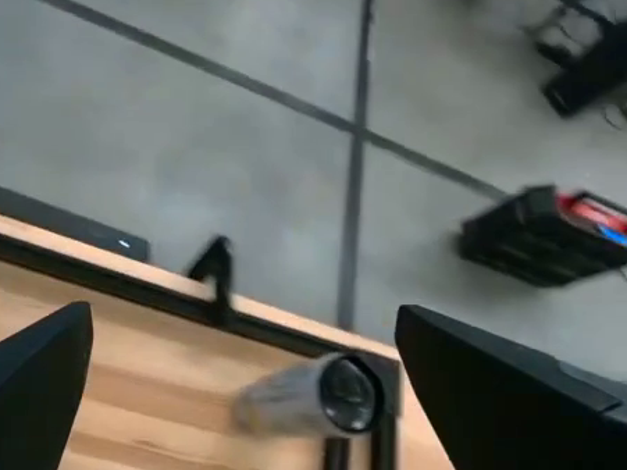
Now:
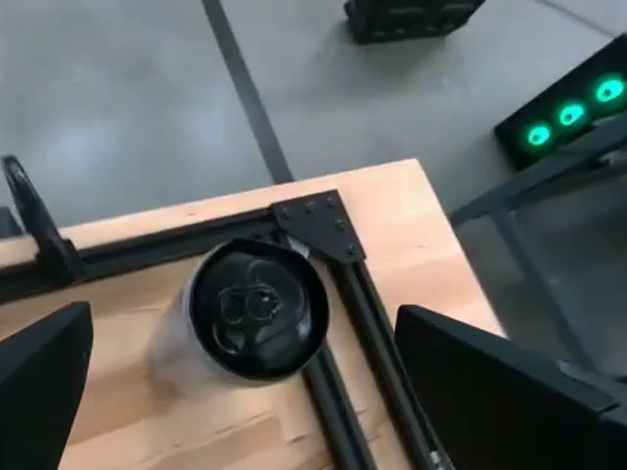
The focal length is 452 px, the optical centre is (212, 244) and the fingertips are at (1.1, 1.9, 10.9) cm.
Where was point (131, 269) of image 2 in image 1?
[254, 338]
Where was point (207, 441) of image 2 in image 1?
out of view
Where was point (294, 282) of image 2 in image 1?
[371, 392]
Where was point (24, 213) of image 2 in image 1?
[219, 274]
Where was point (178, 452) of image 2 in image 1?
[225, 465]
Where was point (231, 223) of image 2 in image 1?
[324, 344]
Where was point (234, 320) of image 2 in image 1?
[339, 393]
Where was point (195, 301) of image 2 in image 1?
[323, 375]
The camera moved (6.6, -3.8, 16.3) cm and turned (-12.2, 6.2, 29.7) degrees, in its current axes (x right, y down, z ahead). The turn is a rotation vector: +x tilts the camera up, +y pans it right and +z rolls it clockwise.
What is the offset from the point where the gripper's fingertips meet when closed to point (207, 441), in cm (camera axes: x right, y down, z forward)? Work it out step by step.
In image 1: out of view, so can't triangulate
Depth by eye ≈ 29.4 cm
Right of the camera = (x − centre x) × depth / focal length = (207 − 212) × 29.4 / 452 = -0.3 cm
Down from the camera = (y − centre y) × depth / focal length = (441 − 244) × 29.4 / 452 = 12.8 cm
Offset = (right, down, depth) − fingertips = (-0.3, 12.8, 29.4) − (1.1, 1.9, 10.9) = (-1.4, 10.9, 18.5) cm
If I closed now, would that point be between the fingertips? no
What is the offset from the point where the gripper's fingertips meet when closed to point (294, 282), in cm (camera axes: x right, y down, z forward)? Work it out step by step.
In image 1: (371, 392)
Lens distortion: small
With the camera's turn undone = (371, 392) rotated by (12.2, -6.2, -29.7) degrees = (341, 213)
Disparity in y = 213 − 282 = -69 px
Pixels from centre = 213 − 244 = -31 px
Depth = (focal length × move down − pixels from centre × move ahead) / disparity = (452 × (-3.8) − (-31) × 16.3) / (-69) = (-1717.6 − (-505.3)) / (-69) = -1212.3 / (-69) = 17.6 cm
Right of the camera = (x − centre x) × depth / focal length = (294 − 212) × 17.6 / 452 = 3.2 cm
Down from the camera = (y − centre y) × depth / focal length = (282 − 244) × 17.6 / 452 = 1.5 cm
Offset = (right, down, depth) − fingertips = (3.2, 1.5, 17.6) − (1.1, 1.9, 10.9) = (2.1, -0.4, 6.7) cm
If I closed now, would that point be between the fingertips? no
